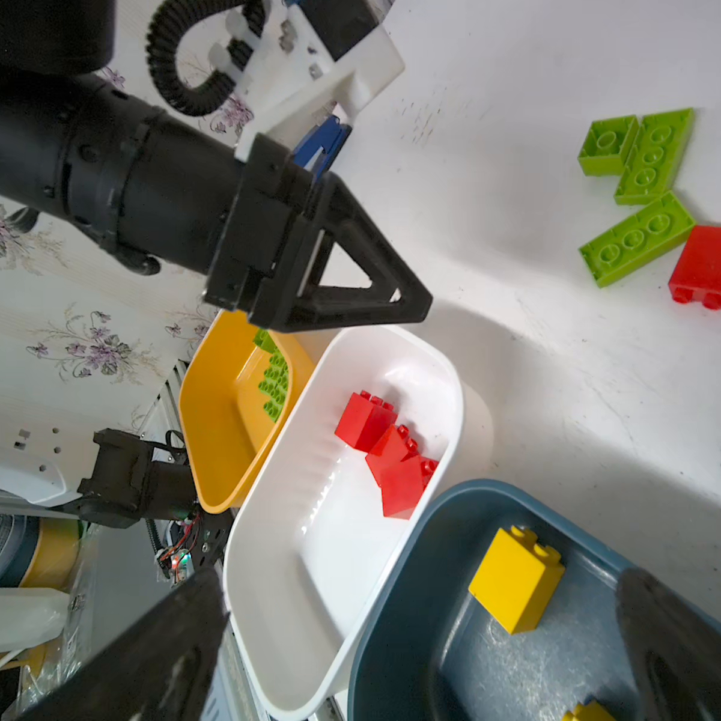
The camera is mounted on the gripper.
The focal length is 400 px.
Taking min over x of the image's centre point and the lime green brick at (663,133), which would be picked, the object or the centre?
the centre
For a vector drawn from the yellow brick at (518,574) to the lime green brick at (663,133) in image coordinates, does its horizontal component point left or right?
right
Suppose the robot wants the yellow brick at (518,574) dead centre in its view. Should it rotate the camera right or left?
right
